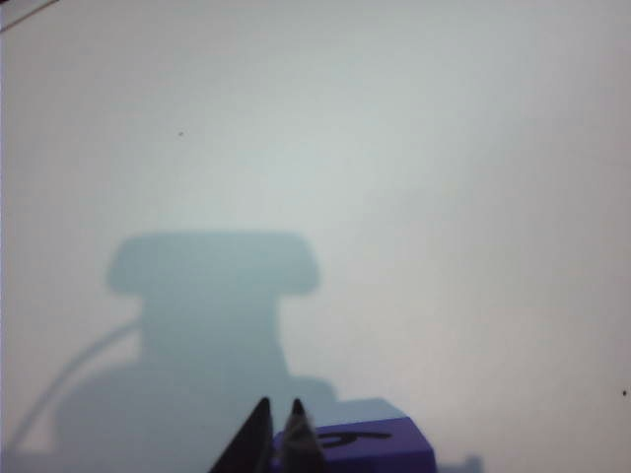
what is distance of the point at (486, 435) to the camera Seen from the camera, the point at (486, 435) lies at a depth of 0.165 metres.
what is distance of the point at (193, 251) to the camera Seen from the camera, the point at (193, 251) lies at a depth of 0.187 metres.
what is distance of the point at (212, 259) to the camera Seen from the camera, the point at (212, 259) lies at a depth of 0.186 metres.
